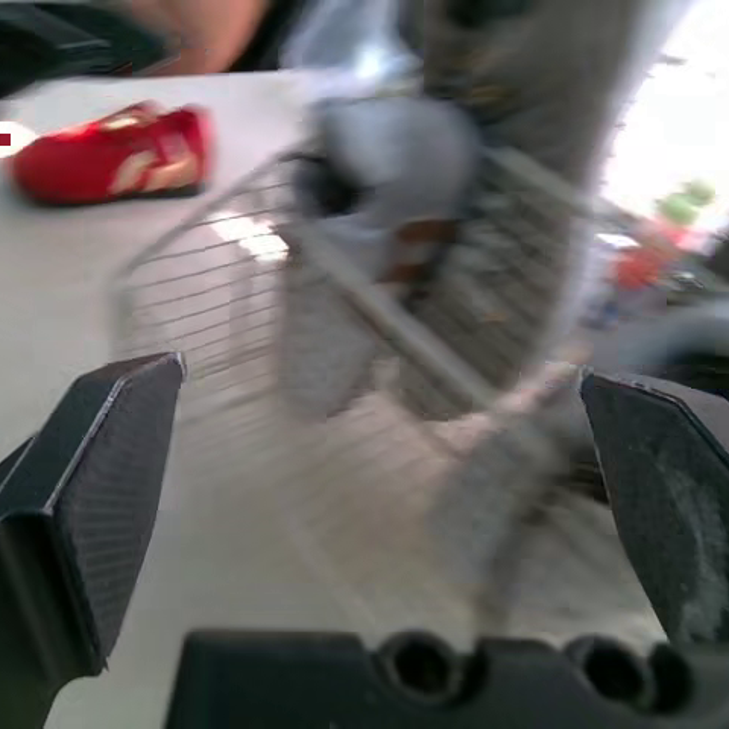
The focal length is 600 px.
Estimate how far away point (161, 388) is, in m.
0.093
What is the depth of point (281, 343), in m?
0.291
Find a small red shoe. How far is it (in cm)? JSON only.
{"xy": [114, 151], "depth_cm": 43.4}
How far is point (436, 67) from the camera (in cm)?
24.8
